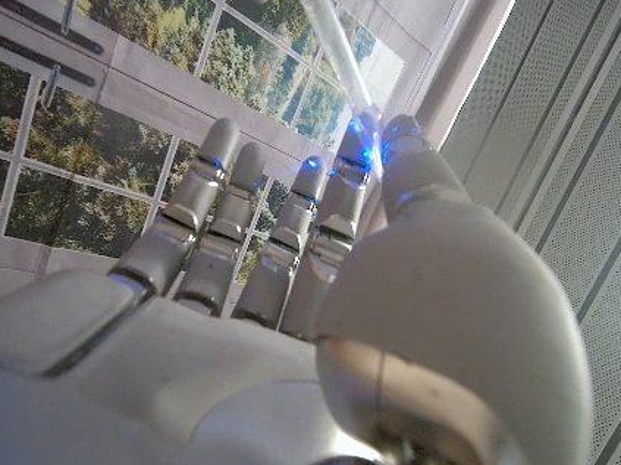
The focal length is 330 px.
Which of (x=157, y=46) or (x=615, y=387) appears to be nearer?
(x=157, y=46)

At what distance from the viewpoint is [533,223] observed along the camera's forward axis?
1.23 metres

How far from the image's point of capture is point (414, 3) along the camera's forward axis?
696 millimetres

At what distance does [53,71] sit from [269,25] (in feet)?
1.11

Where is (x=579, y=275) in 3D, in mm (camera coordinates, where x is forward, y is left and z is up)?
(1082, -868, -128)

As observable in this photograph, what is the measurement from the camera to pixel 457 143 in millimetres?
1558

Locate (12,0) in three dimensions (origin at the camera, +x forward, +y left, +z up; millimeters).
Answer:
(420, 385, 276)

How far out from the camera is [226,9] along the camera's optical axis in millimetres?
544

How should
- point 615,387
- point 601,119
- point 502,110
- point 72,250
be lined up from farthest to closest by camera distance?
point 502,110 → point 601,119 → point 615,387 → point 72,250

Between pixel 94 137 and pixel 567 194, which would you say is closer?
pixel 94 137

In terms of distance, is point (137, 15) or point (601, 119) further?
point (601, 119)

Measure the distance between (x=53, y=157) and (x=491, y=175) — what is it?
1459mm

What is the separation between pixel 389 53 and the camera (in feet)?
2.32

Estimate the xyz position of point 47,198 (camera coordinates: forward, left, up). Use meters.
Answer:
(0.505, 0.412, 0.049)

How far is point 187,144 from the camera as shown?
580mm

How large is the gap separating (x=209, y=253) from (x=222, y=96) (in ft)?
1.73

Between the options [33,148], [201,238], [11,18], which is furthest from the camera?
[33,148]

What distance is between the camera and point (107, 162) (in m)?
0.53

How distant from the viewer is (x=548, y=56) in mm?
1355

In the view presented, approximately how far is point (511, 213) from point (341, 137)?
3.013ft

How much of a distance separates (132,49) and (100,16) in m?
0.05

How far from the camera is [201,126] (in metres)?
0.58

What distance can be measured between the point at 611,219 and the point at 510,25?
954 mm
